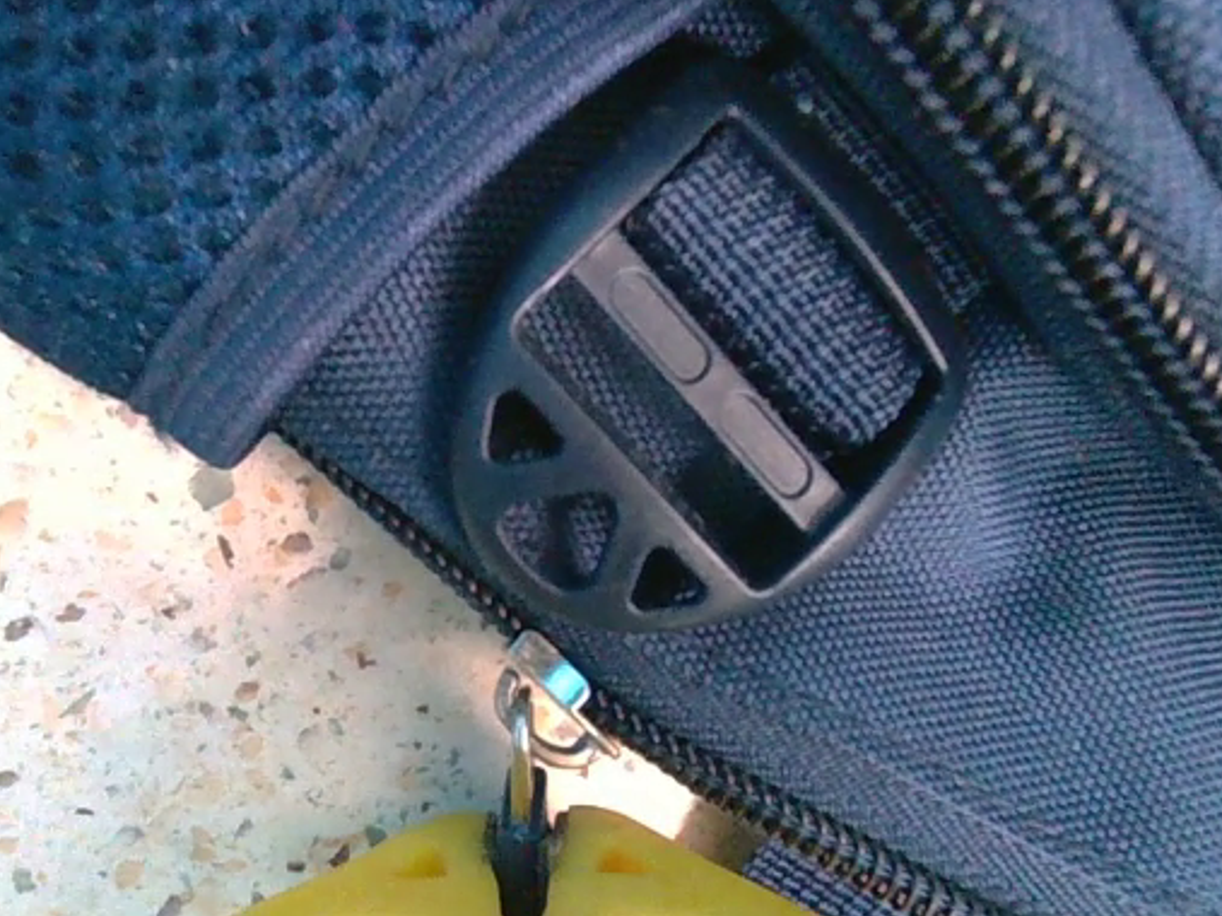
Question: Could you tell me whether the black buckle would fit into a gap 2.4 cm wide? Format: JSON
Answer: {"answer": false}

Question: What's the distance from my viewpoint to the black buckle in centimetres? Format: JSON
Answer: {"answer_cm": 6.8}

Question: Can you tell how far the zipper near 844,852 is from the camera in centimetres? Format: JSON
Answer: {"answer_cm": 7.8}

